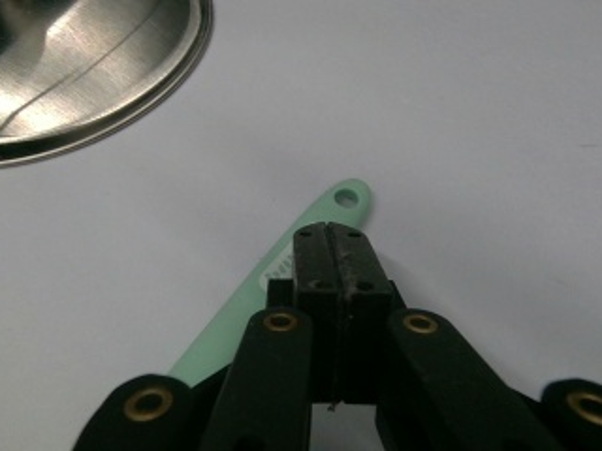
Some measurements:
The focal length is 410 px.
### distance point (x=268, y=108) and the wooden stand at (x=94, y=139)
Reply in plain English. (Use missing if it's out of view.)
missing

### What's the distance from my viewpoint to the plain white table covering at (x=497, y=121)? Reply in plain English. (Use missing if it's out of view.)
Roughly 145 mm from the viewpoint.

